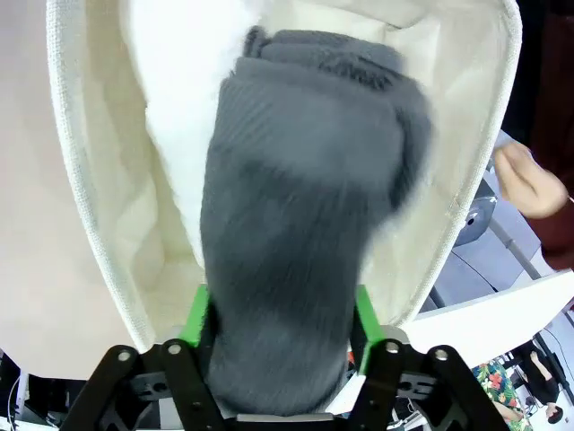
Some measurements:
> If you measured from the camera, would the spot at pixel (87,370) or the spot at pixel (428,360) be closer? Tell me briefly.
The spot at pixel (428,360), by the look of it.
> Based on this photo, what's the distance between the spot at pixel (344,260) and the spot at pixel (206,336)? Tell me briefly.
Just about 2 inches.
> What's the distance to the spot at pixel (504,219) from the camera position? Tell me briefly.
51 inches, roughly.
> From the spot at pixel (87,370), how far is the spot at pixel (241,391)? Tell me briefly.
18 inches or so.
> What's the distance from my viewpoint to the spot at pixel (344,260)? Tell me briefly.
Approximately 4 inches.
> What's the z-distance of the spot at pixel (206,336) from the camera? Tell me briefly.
Roughly 4 inches.
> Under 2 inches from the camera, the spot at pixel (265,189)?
No
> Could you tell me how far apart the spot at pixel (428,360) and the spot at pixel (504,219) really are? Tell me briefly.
approx 60 inches
